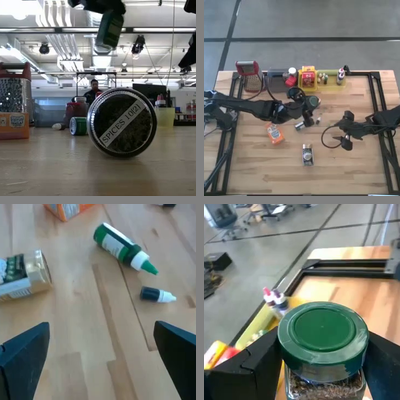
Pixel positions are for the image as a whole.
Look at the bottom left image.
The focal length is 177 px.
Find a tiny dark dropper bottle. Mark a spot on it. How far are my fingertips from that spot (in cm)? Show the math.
Where the fingertips would meet: pixel (106, 331), depth ≈ 10.9 cm
Tiny dark dropper bottle: pixel (155, 295), depth ≈ 24.4 cm
Ahead = object depth - fingertip depth = 24.4 - 10.9 = 13.5 cm
Right of the fingertips ≈ 8.2 cm
Down from the fingertips ≈ -2.6 cm
Total distance = √(ahead² + right² + down²) = √(13.5² + 8.2² + (-2.6)²) = 16.0 cm
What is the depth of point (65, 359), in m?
0.227
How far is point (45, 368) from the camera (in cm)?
22.4
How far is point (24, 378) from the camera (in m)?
0.072
